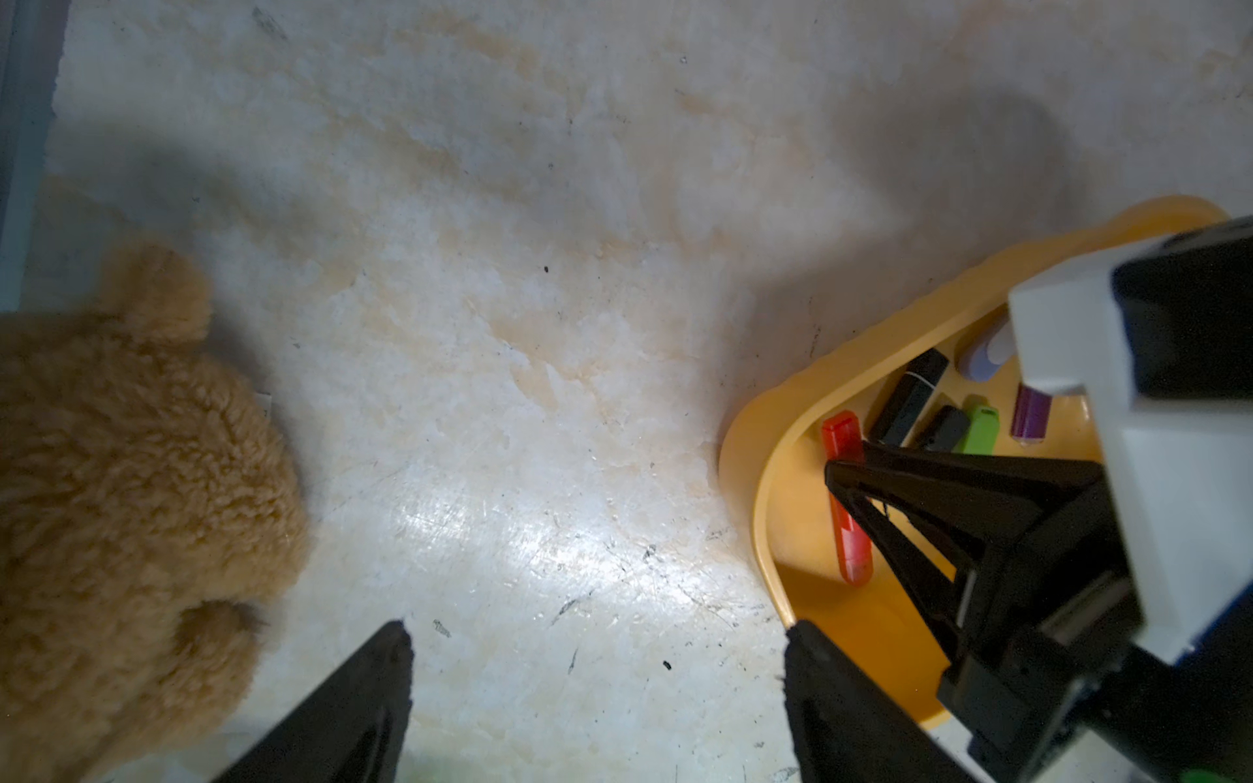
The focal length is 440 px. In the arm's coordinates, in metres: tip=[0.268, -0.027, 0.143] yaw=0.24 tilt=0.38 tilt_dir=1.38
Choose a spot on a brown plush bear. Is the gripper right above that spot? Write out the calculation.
Brown plush bear: at (154, 526)
Going straight down, the gripper lands at: (568, 465)
Offset right in the picture ≈ -0.134 m
Offset up in the picture ≈ 0.007 m (as if seen from straight overhead; perspective puts the point's pixel below the landing spot)
Picture right, in the arm's axes = (cos(yaw), sin(yaw)) = (cos(0.24), sin(0.24)) = (0.971, 0.238)
Picture up, in the arm's axes = (-sin(yaw), cos(yaw)) = (-0.238, 0.971)
Move = offset right × picture right + offset up × picture up = -0.134 × (0.971, 0.238) + 0.007 × (-0.238, 0.971) = (-0.132, -0.025) m
New position = tip + move = (0.268, -0.027) + (-0.132, -0.025) = (0.136, -0.052) m
Length of the move = √((-0.132)² + (-0.025)²) = 0.134 m
Lined up (within 0.02 m)? 0.134 ≥ 0.02, so no
